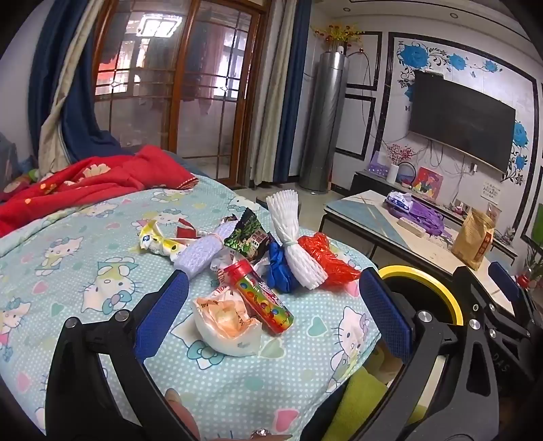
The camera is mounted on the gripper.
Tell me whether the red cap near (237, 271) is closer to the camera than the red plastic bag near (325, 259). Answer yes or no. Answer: Yes.
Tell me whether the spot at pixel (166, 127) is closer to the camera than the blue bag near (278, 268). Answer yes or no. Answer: No.
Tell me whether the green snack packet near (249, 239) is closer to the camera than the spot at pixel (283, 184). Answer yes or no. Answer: Yes.
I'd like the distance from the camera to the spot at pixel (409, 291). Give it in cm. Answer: 44.8 centimetres.
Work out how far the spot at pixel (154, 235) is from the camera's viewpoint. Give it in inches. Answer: 11.7 inches.
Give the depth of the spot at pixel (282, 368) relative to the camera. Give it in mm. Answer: 168 millimetres.
